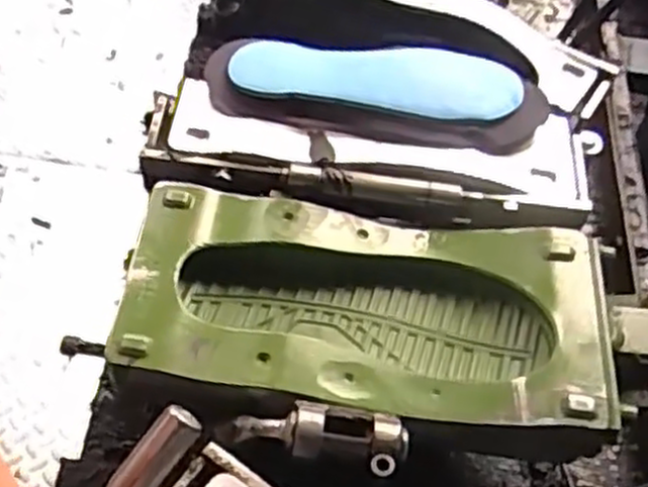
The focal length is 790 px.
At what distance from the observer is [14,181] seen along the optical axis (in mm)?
1665

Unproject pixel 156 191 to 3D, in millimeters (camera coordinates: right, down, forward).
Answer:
(-134, -42, 626)

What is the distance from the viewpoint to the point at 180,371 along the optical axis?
538 millimetres

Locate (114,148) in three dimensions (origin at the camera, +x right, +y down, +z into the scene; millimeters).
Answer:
(-467, -214, 1744)

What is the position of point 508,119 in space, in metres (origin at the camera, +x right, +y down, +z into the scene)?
(0.154, -0.104, 0.686)

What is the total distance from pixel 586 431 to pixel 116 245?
3.954 ft

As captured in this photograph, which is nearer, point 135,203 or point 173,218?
point 173,218

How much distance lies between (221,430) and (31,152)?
136.5 centimetres

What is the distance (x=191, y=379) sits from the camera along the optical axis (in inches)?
21.17

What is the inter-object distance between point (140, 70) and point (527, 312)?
1.50 metres

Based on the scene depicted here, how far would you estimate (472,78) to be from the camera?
70.4cm

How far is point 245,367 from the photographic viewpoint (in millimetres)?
546

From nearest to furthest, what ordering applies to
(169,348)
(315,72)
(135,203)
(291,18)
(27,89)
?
(169,348), (315,72), (291,18), (135,203), (27,89)

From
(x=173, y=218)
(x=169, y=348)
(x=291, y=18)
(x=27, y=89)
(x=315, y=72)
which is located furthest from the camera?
(x=27, y=89)

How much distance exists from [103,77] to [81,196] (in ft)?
1.27

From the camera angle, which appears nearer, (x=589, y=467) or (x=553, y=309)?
(x=553, y=309)

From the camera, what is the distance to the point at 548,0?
1.09 m

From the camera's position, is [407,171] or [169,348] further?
[407,171]

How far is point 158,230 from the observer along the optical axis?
0.60 metres

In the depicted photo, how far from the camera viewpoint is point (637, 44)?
1209 millimetres

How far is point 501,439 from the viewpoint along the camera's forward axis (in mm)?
555

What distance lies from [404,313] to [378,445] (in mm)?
148

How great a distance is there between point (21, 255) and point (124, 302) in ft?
3.65
